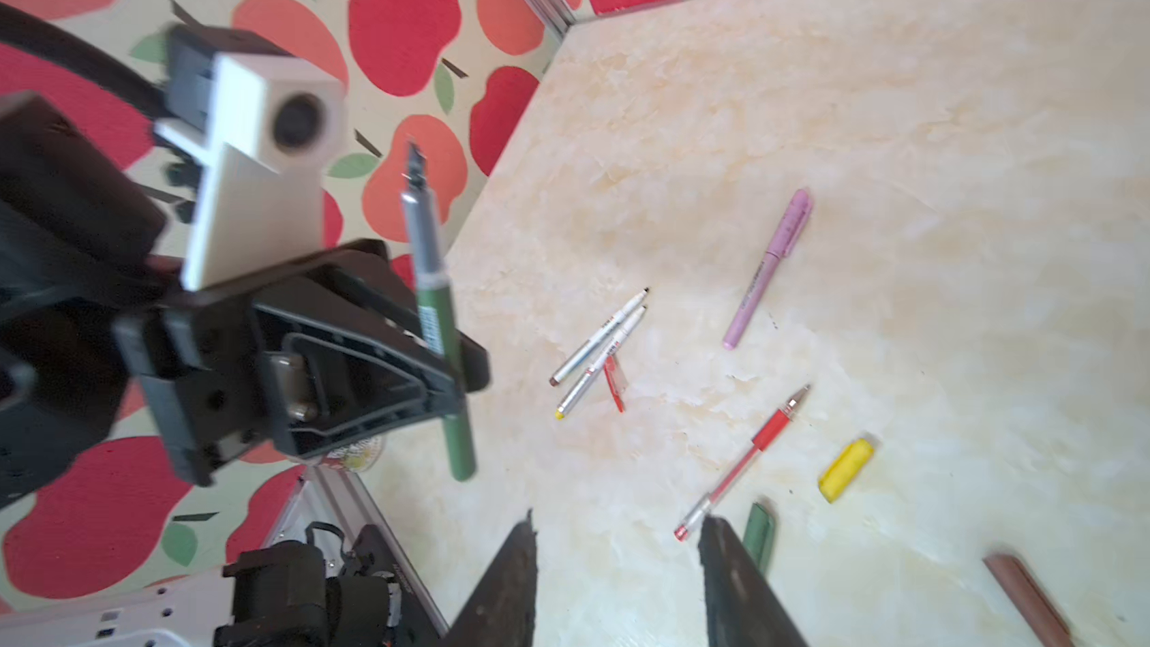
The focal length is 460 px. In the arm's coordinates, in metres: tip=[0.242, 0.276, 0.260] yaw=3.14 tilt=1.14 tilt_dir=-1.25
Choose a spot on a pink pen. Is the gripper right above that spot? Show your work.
Pink pen: pixel (766, 271)
Where the gripper would land: (852, 574)
Gap right in the picture ≈ -0.010 m
Gap up in the picture ≈ 0.196 m
Picture right, in the arm's axes = (cos(yaw), sin(yaw)) = (cos(3.14), sin(3.14)) = (-1.000, 0.002)
Picture up, in the arm's axes = (-sin(yaw), cos(yaw)) = (-0.002, -1.000)
Move = gap right · picture right + gap up · picture up = -0.010 · (-1.000, 0.002) + 0.196 · (-0.002, -1.000) = (0.010, -0.196) m
Target = tip + move = (0.242, 0.276) + (0.010, -0.196) = (0.252, 0.080) m
Length of the move = √(0.010² + (-0.196)²) = 0.196 m
Lined up (within 0.02 m)? 0.196 ≥ 0.02, so no
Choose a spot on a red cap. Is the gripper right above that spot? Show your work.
Red cap: pixel (613, 383)
Where the gripper would land: (852, 574)
Gap right in the picture ≈ -0.165 m
Gap up in the picture ≈ 0.146 m
Picture right, in the arm's axes = (cos(yaw), sin(yaw)) = (cos(3.14), sin(3.14)) = (-1.000, 0.002)
Picture up, in the arm's axes = (-sin(yaw), cos(yaw)) = (-0.002, -1.000)
Move = gap right · picture right + gap up · picture up = -0.165 · (-1.000, 0.002) + 0.146 · (-0.002, -1.000) = (0.165, -0.146) m
Target = tip + move = (0.242, 0.276) + (0.165, -0.146) = (0.407, 0.130) m
Length of the move = √(0.165² + (-0.146)²) = 0.220 m
Lined up (within 0.02 m)? 0.220 ≥ 0.02, so no
